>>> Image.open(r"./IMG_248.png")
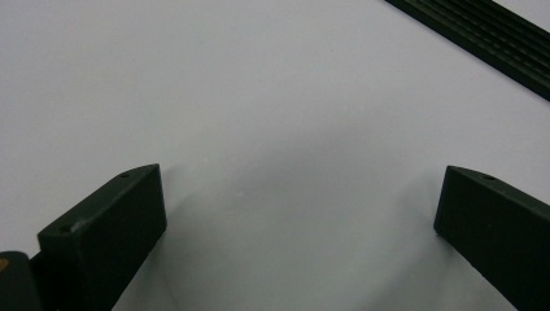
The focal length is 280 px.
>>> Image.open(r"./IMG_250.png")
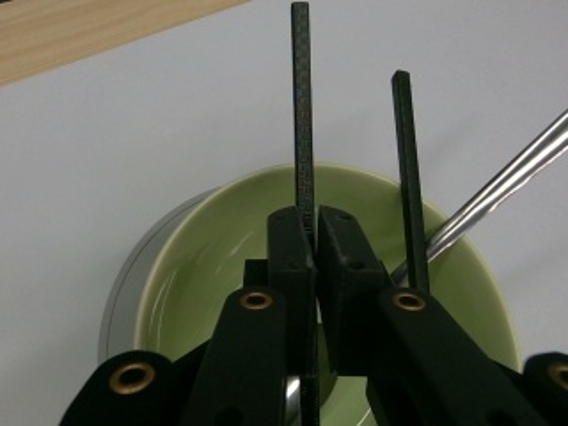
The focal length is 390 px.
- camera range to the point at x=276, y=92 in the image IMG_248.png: 0.12 m
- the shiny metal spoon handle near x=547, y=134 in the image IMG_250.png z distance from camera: 0.13 m
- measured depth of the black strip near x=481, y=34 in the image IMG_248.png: 0.13 m
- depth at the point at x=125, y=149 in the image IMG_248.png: 0.11 m
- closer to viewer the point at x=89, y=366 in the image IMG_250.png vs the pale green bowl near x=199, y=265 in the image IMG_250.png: the pale green bowl near x=199, y=265 in the image IMG_250.png
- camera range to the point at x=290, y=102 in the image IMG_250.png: 0.25 m
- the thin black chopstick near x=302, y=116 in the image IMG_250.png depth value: 0.11 m
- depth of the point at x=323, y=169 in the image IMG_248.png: 0.11 m
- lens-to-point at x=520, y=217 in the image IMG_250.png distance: 0.24 m
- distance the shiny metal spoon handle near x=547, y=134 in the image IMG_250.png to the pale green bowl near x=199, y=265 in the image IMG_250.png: 0.13 m
